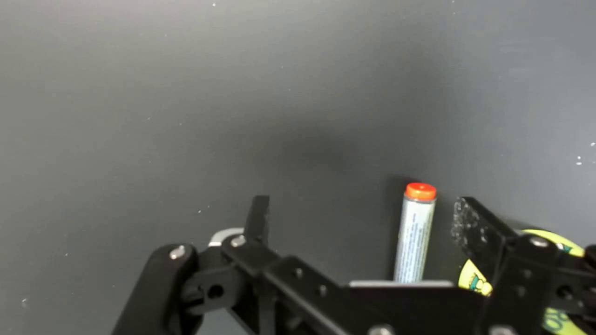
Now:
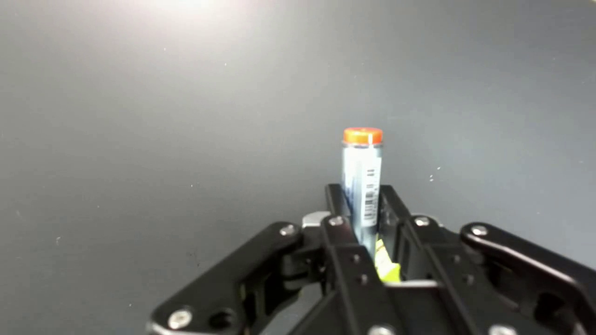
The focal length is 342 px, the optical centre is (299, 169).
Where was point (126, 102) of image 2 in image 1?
[61, 94]
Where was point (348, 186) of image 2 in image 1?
moved
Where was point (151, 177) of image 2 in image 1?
[137, 205]
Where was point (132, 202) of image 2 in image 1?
[119, 241]
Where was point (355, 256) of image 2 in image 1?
on the gripper
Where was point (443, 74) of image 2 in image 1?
out of view
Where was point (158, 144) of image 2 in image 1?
[134, 155]
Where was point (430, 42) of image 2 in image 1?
out of view
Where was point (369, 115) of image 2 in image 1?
[480, 71]
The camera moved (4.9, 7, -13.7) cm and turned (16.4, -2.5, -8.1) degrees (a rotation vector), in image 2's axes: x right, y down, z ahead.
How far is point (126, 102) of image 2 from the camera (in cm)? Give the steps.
In image 1: (61, 94)
Lens distortion: small
With the camera's turn undone = (61, 94) rotated by (-16.4, 2.5, 8.1) degrees = (95, 164)
Disparity in y = 164 - 102 = 62 px
Pixels from centre = 164 - 169 = -5 px
Depth = (focal length * move down - pixels from centre * move ahead) / disparity = (342 * 7 - (-5) * (-13.7)) / 62 = (2394 - 68.5) / 62 = 2325.5 / 62 = 37.5 cm
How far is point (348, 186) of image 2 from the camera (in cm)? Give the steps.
In image 1: it moved, so can't triangulate
Depth ≈ 16.0 cm
